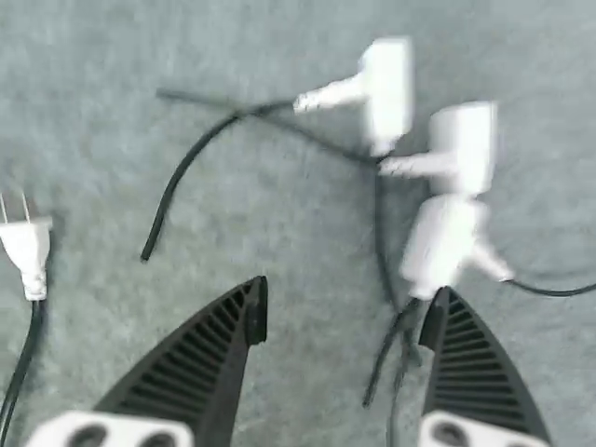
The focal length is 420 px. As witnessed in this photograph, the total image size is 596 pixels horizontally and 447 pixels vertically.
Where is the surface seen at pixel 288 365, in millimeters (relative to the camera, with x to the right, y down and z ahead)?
(-10, 80, 239)

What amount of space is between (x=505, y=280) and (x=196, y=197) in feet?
0.650

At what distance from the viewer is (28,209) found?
0.710ft

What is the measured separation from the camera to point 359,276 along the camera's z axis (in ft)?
0.823

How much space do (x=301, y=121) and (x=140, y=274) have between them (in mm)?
125

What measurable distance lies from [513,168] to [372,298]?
128mm

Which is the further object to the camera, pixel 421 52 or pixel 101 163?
pixel 421 52

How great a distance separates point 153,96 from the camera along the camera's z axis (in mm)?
233

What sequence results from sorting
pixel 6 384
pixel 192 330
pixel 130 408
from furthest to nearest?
1. pixel 6 384
2. pixel 192 330
3. pixel 130 408

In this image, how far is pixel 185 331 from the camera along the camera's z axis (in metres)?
0.101

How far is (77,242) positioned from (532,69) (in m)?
0.298

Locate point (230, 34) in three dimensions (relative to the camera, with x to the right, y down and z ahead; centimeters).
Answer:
(-4.4, -10.9, 24.2)

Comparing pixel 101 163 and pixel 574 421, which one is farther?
pixel 574 421

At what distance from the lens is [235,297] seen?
0.393 ft

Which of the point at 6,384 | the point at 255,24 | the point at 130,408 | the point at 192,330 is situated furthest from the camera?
the point at 255,24

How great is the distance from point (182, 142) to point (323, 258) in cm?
10.3

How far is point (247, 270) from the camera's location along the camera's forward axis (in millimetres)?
238

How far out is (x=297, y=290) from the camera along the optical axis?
243 mm

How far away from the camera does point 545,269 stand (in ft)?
0.906

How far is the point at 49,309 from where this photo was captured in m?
0.216

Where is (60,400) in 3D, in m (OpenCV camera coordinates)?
(-0.124, 0.090, 0.213)

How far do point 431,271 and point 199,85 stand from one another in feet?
0.549
